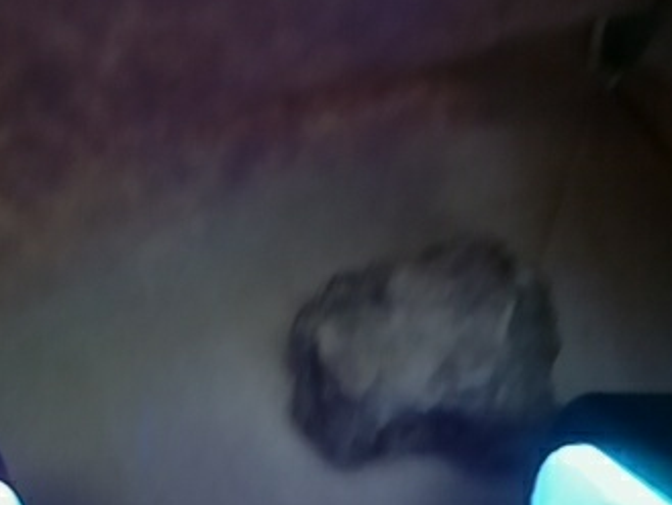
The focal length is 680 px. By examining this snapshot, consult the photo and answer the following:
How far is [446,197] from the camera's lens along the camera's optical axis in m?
0.105

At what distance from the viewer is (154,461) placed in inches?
3.85

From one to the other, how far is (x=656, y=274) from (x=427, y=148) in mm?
38

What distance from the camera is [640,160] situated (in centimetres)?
10.3

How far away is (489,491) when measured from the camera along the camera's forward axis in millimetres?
98

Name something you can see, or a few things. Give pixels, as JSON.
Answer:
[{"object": "rock", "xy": [425, 348]}]

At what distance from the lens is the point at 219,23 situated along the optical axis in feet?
0.275

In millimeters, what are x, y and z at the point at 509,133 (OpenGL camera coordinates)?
(26, 18, -105)

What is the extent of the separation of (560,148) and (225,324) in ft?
0.187

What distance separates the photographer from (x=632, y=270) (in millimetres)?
103

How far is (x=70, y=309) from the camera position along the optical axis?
0.333 feet

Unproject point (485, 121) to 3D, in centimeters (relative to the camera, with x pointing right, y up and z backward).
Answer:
(2.3, 2.0, -10.5)

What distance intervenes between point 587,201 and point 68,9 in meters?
0.077

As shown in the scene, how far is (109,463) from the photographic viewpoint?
0.097m
